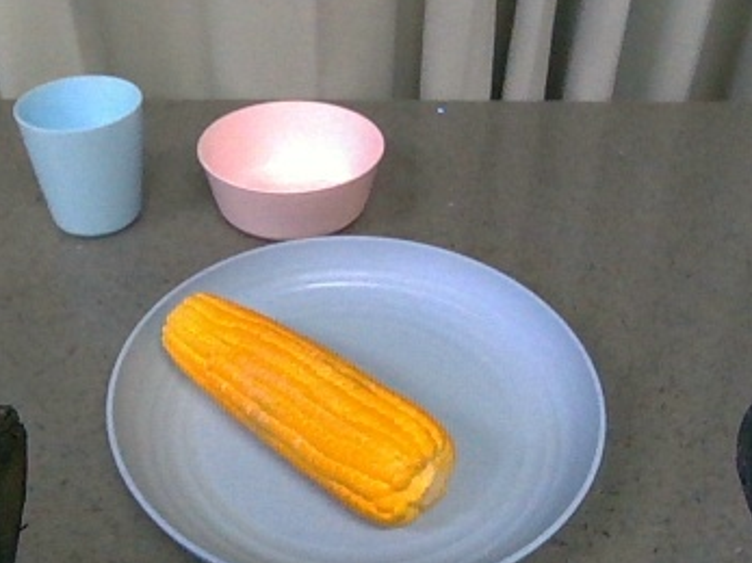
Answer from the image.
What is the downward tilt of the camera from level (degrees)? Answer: 36°
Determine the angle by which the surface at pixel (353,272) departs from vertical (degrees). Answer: 47°
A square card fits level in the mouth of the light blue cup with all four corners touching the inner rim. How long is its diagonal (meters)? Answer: 0.073 meters
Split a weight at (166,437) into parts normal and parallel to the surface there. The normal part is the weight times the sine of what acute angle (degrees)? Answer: 64°
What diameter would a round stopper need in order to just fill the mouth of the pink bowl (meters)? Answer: 0.110 meters
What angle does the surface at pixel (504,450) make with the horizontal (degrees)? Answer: 5°
